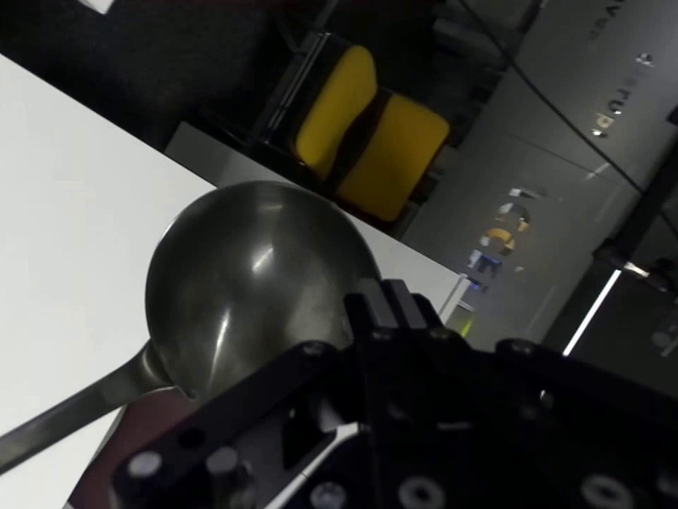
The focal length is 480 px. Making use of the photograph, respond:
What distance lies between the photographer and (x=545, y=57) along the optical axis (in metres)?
2.075

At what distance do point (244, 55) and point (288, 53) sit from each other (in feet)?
1.178

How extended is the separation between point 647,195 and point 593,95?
150.8cm

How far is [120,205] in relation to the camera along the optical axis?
0.542 metres

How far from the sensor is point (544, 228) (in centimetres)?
202.5

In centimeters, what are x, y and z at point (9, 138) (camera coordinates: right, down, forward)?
(-27.4, -9.6, 37.7)

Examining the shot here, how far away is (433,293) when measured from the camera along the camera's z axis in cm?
152.3

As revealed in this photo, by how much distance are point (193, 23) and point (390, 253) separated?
108.4 centimetres

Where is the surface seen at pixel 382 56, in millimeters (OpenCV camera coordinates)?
(238, -1115, 2754)

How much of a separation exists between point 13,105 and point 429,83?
3140 mm

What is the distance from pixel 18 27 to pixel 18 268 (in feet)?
3.427

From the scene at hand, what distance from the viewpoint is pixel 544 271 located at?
2.013m

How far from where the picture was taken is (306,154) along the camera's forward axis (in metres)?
1.708

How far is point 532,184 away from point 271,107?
1163 mm

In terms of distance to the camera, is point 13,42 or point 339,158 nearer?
point 13,42

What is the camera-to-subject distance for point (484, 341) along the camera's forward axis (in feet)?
6.628

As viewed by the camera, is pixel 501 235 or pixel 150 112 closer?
pixel 150 112

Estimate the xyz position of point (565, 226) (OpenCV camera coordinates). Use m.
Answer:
(0.889, -0.111, 2.013)

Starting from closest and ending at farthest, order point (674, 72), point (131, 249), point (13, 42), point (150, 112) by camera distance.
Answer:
1. point (131, 249)
2. point (13, 42)
3. point (150, 112)
4. point (674, 72)

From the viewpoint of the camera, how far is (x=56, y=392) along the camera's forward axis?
61.2 cm

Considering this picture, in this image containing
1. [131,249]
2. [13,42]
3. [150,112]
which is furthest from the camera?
[150,112]

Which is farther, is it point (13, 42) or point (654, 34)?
point (654, 34)

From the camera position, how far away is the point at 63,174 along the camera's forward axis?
44.6cm
